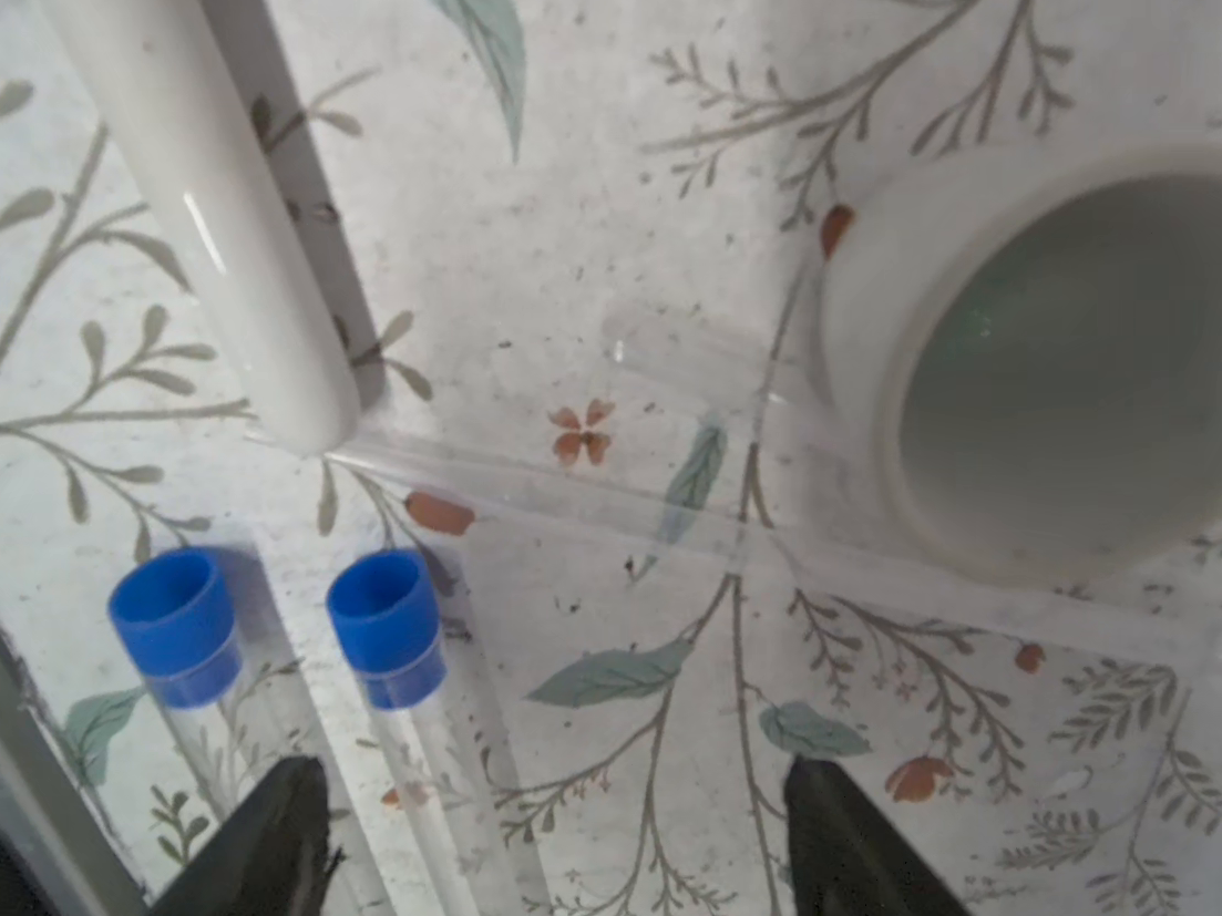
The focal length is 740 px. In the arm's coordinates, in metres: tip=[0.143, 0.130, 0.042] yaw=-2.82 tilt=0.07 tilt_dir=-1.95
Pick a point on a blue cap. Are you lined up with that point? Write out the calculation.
Blue cap: pixel (392, 654)
Spot straight below the gripper: (540, 612)
Error right in the image ≈ -0.022 m
Error up in the image ≈ 0.005 m (measured parallel to the ground, though from here the point appears below the landing spot)
Image right, in the arm's axes = (cos(yaw), sin(yaw)) = (cos(-2.82), sin(-2.82)) = (-0.949, -0.316)
Image up, in the arm's axes = (-sin(yaw), cos(yaw)) = (0.316, -0.949)
Move = error right * image right + error up * image up = -0.022 * (-0.949, -0.316) + 0.005 * (0.316, -0.949) = (0.022, 0.002) m
New position = tip + move = (0.143, 0.130) + (0.022, 0.002) = (0.165, 0.132) m
Distance to move = sqrt(0.022^2 + 0.002^2) = 0.022 m
Lined up (within 0.02 m)? 0.022 >= 0.02, so no
